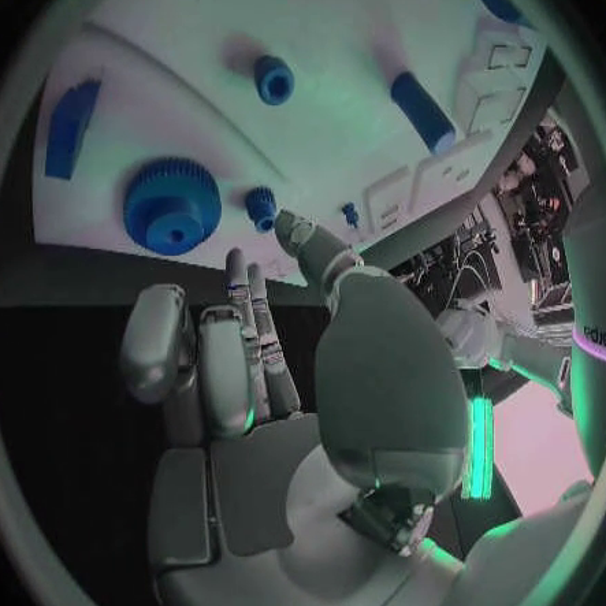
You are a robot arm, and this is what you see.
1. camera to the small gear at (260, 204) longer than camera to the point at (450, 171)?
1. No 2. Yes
1. No
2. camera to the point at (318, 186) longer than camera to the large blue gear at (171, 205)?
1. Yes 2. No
1. Yes
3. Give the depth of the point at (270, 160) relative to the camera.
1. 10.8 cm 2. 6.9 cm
1. 10.8 cm
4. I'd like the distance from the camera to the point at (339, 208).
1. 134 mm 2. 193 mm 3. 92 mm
2. 193 mm
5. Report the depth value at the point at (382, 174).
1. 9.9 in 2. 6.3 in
2. 6.3 in
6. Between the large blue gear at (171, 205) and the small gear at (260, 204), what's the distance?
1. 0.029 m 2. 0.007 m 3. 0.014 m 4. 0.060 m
4. 0.060 m
